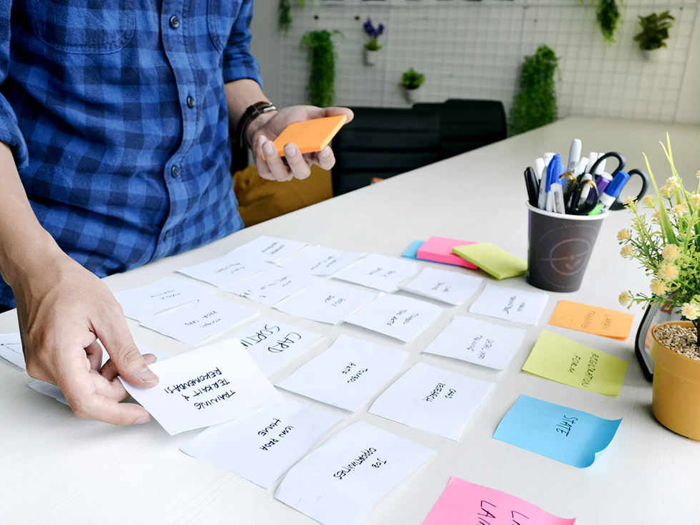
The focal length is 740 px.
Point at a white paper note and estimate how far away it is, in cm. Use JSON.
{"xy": [262, 440], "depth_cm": 49.9}
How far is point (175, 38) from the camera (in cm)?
81.3
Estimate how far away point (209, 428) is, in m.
0.51
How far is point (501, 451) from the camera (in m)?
0.50
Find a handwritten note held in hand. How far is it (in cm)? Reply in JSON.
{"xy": [206, 389], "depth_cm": 53.8}
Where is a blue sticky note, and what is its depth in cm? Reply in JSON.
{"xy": [556, 430], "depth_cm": 51.9}
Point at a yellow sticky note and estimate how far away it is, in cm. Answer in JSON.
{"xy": [575, 364], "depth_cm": 61.4}
